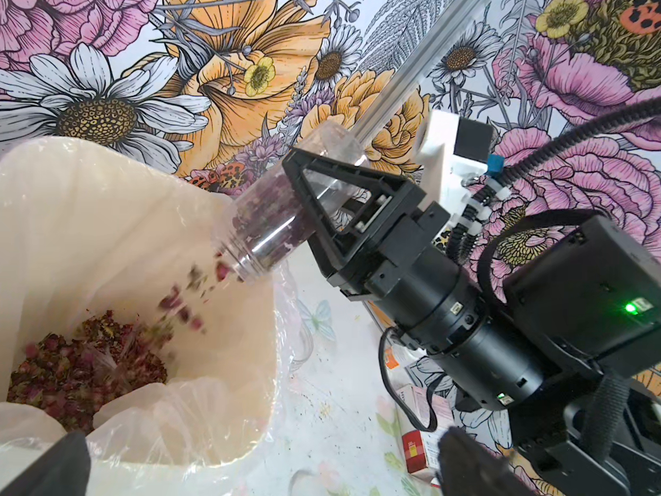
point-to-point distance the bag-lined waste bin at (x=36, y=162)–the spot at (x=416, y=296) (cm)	27
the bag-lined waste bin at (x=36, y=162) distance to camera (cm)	22
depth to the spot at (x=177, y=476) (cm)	17
